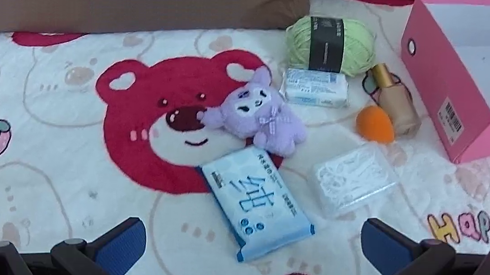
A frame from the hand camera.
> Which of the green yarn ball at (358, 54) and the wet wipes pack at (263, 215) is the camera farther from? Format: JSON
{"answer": "green yarn ball"}
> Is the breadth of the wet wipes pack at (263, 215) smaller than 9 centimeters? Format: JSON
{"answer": true}
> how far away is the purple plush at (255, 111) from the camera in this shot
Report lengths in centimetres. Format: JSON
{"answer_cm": 38}
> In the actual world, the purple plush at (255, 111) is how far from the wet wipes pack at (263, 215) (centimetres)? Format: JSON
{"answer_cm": 12}
